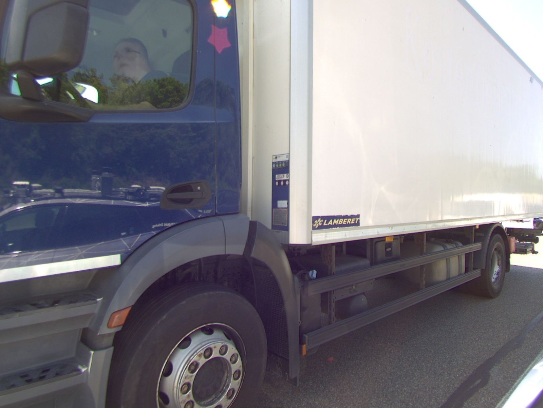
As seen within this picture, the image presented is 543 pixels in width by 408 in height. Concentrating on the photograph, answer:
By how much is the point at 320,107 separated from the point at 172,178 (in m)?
1.20

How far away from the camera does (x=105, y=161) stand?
64.3 inches

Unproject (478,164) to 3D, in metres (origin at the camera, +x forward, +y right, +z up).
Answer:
(4.53, 2.80, 0.51)

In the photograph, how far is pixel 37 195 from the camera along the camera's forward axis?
148 centimetres

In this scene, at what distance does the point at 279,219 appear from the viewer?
2.74 meters

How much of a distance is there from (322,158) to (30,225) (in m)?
1.82

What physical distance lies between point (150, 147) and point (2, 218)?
70 centimetres

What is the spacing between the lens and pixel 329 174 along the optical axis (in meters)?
2.51

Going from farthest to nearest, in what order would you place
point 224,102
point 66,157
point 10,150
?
1. point 224,102
2. point 66,157
3. point 10,150

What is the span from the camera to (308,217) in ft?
7.85

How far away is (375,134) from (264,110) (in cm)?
99

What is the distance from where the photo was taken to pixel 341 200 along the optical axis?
104 inches

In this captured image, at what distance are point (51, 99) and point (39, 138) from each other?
0.83 feet

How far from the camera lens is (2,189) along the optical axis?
56.2 inches

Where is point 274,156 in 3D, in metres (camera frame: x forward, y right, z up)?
(2.78, 0.03, 0.38)

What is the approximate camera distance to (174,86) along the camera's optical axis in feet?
6.45

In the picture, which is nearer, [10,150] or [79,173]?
[10,150]

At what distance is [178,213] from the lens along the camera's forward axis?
1.86 m

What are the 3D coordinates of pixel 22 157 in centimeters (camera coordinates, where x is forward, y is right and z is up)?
(146, -107, 19)

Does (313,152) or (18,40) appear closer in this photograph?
(18,40)

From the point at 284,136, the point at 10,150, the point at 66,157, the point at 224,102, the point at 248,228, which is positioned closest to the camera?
the point at 10,150

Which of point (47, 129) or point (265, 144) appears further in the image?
point (265, 144)

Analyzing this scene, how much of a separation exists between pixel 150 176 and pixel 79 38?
679 mm
